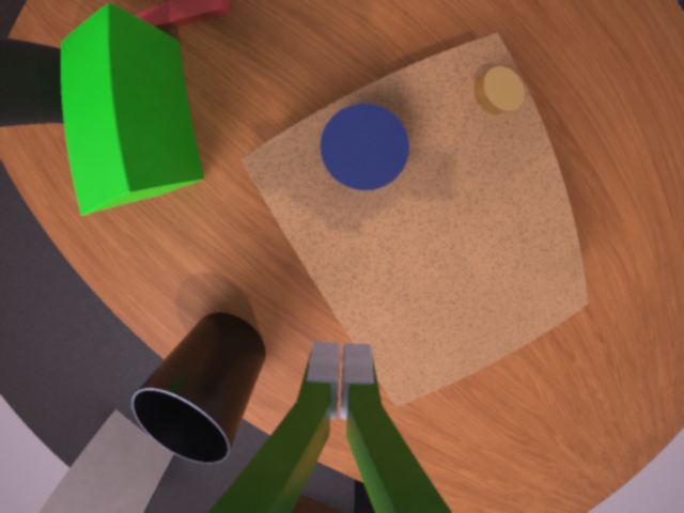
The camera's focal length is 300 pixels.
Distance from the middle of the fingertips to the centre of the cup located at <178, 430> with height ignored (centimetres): 15
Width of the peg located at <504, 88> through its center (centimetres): 3
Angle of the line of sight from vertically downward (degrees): 18
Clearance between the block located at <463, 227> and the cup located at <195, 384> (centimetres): 9
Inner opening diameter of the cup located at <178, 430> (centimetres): 8
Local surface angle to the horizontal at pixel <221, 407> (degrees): 89
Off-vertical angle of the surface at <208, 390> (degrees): 1
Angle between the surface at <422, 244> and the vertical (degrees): 90
